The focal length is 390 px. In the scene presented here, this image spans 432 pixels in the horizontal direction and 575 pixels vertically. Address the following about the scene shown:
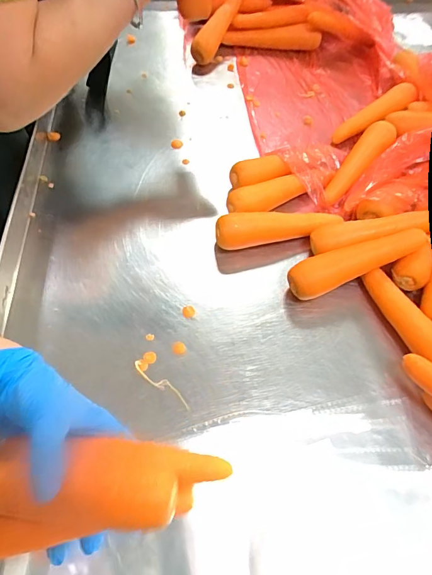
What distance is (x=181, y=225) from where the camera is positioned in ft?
1.93

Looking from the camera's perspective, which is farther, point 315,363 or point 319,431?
point 315,363

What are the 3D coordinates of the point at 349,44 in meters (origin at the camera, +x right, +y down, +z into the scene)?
(0.254, -0.462, 0.741)

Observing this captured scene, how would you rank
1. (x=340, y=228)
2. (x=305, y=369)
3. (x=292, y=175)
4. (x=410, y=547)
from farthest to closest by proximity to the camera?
1. (x=292, y=175)
2. (x=340, y=228)
3. (x=305, y=369)
4. (x=410, y=547)

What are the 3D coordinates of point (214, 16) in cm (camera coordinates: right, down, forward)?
(-0.3, -48.3, 69.6)

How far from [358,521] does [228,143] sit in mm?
517

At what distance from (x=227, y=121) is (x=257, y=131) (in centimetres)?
5.4

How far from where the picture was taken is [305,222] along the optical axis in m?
0.48

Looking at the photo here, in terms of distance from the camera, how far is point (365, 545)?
0.33m

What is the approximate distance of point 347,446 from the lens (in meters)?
0.35

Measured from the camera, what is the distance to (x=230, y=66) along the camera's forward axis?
701mm

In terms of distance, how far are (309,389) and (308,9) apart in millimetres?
677

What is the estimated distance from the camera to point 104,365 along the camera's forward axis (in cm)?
39.4

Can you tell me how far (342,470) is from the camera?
0.35m

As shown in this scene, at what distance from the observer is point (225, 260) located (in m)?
0.48

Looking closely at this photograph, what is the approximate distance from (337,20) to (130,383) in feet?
2.40

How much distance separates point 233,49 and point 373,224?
19.35 inches

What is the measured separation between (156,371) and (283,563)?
7.87 inches

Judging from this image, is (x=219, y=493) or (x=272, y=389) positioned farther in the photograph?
(x=272, y=389)

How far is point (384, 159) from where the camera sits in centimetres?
52.3

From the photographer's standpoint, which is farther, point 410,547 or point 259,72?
point 259,72

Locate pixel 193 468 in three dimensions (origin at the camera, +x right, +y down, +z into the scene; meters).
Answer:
(-0.016, 0.129, 0.279)

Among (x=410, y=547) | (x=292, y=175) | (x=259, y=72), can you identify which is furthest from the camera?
(x=259, y=72)
